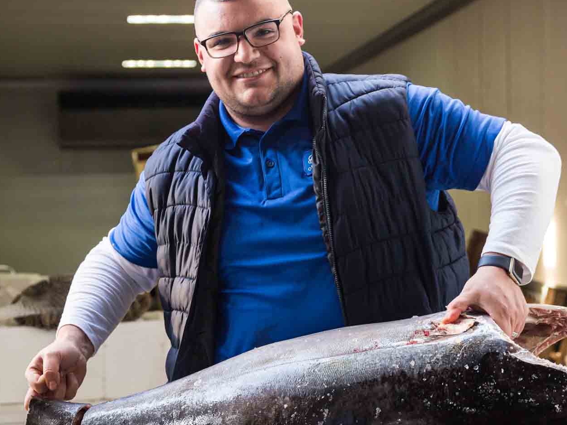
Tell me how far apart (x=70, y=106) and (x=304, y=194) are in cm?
424

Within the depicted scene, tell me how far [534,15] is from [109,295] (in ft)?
8.26

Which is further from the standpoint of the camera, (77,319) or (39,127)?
(39,127)

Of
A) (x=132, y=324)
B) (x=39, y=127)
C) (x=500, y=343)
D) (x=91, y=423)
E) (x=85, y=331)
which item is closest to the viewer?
(x=500, y=343)

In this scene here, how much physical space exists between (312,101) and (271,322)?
336mm

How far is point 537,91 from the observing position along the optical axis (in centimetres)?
324

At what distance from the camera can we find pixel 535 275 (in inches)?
134

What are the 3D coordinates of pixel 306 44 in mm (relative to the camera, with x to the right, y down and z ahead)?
(132, -978, 4598)

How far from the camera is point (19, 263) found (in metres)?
5.02

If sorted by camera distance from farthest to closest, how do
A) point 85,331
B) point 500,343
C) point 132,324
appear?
point 132,324
point 85,331
point 500,343

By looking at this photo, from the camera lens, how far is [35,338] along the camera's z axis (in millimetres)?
2604

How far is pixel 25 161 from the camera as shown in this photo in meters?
5.15

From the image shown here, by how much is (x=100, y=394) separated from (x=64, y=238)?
2.49 metres

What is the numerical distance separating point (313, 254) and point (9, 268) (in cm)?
348

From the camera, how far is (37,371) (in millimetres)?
1147

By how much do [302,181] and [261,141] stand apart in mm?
95

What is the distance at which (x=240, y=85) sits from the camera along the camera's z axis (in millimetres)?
1186

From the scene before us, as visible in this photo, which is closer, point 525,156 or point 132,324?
point 525,156

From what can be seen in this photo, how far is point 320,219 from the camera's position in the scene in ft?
3.74

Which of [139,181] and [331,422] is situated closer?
[331,422]

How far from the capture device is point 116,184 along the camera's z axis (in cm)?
524

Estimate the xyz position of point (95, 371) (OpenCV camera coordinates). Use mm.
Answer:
(-618, 522, 2586)

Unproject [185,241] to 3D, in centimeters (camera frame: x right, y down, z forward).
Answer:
(-15, 5, 122)
